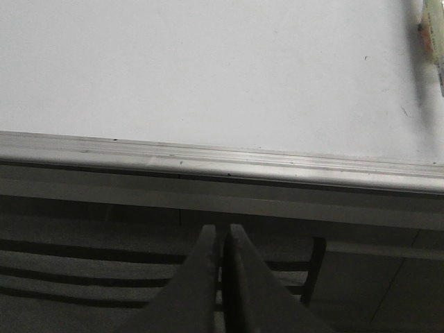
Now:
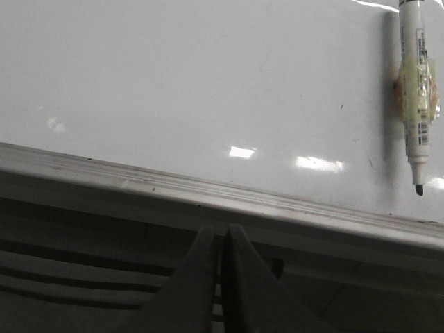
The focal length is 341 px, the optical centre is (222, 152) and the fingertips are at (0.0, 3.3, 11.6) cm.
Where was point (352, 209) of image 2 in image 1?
[392, 162]
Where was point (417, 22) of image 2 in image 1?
out of view
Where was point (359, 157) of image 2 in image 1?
[391, 107]
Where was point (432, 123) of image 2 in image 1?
out of view
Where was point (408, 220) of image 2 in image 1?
out of view
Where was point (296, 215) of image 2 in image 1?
[332, 174]
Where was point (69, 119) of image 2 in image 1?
[92, 104]
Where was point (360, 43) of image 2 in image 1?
out of view
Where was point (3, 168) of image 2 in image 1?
[33, 156]
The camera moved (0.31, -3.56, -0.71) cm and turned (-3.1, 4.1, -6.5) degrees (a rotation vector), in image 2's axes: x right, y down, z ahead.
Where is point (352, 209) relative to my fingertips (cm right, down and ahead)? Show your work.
Match in image 1: (392, 162)
Lens distortion: small
With the camera's turn undone = (392, 162) rotated by (3.1, -4.1, 6.5) degrees = (361, 161)
Shift in y = 161 - 209 = -48 px
Pixels from centre = 161 - 152 = 9 px
Depth = (focal length × move down - pixels from centre × move ahead) / shift = (341 × (-3.56) - 9 × (-0.71)) / (-48) = (-1213.96 - (-6.39)) / (-48) = -1207.57 / (-48) = 25.2 cm
Right of the camera = (x - centre x) × depth / focal length = (352 - 222) × 25.2 / 341 = 9.6 cm
Down from the camera = (y - centre y) × depth / focal length = (209 - 152) × 25.2 / 341 = 4.2 cm
Offset = (right, down, depth) - fingertips = (9.6, 4.2, 25.2) - (0.0, 3.3, 11.6) = (9.6, 0.9, 13.6) cm
Between the fingers? no
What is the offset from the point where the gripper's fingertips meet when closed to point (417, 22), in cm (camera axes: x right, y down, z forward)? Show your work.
Match in image 1: out of view, so can't triangulate
Depth by eye ≈ 23.2 cm
Right of the camera ≈ 13.1 cm
Down from the camera ≈ -8.7 cm
Offset = (right, down, depth) - fingertips = (13.1, -8.7, 23.2) - (0.0, 3.3, 11.6) = (13.1, -12.0, 11.6) cm
Between the fingers? no
